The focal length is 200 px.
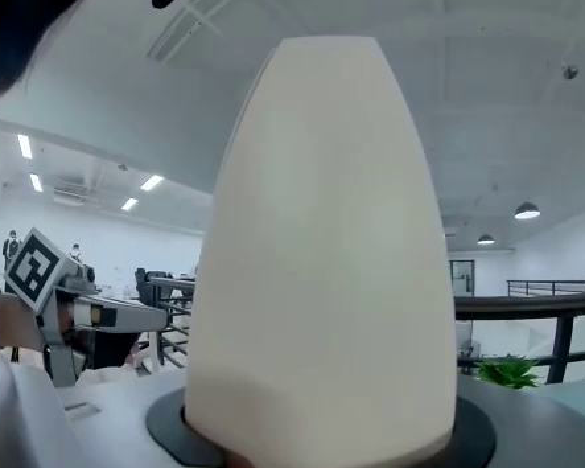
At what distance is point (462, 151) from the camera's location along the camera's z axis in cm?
290.4

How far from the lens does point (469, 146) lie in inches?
107.35

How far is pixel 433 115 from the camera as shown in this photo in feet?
8.257

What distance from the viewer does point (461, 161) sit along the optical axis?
3138mm

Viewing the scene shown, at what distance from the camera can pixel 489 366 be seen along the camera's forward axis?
238 mm

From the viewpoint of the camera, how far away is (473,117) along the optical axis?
2209 mm

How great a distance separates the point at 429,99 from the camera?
90.39 inches
